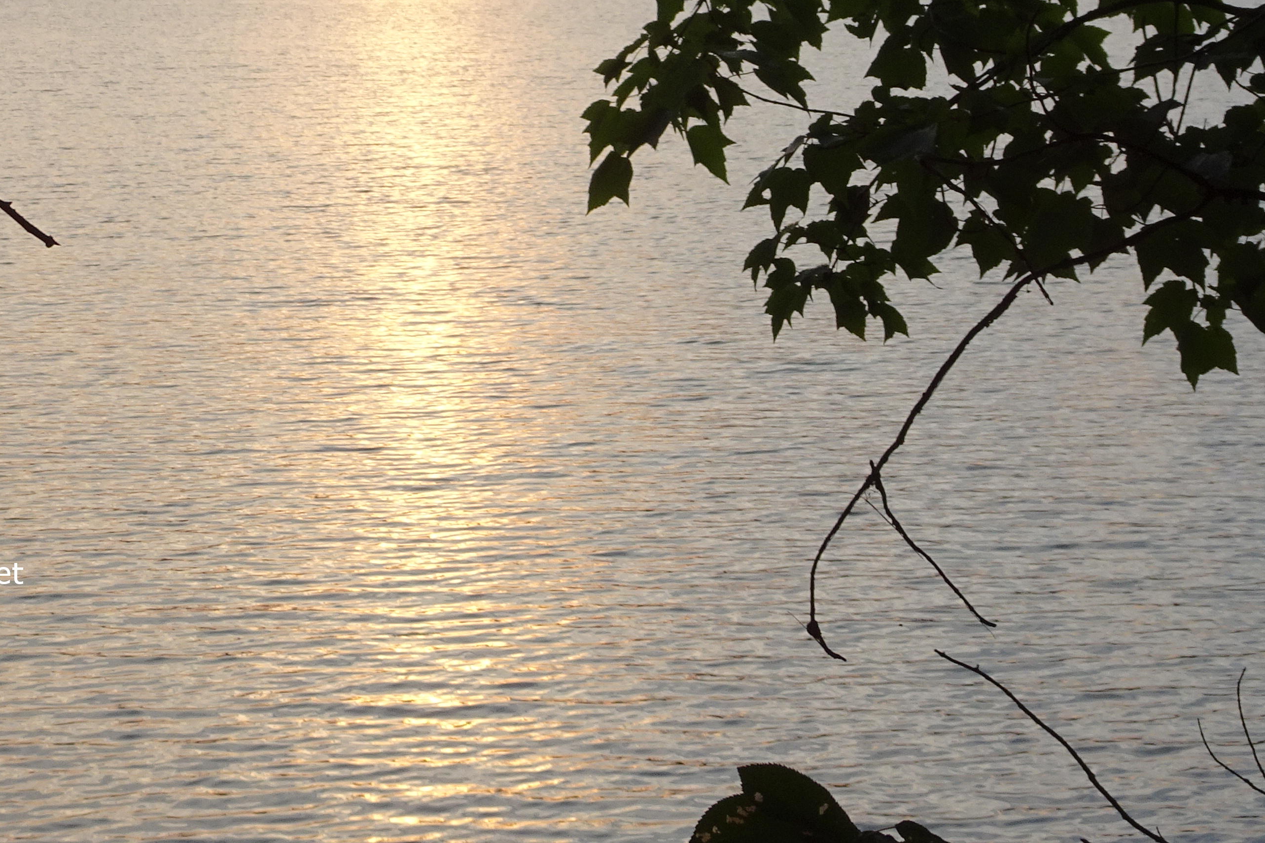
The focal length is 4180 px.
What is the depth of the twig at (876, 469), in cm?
370.0
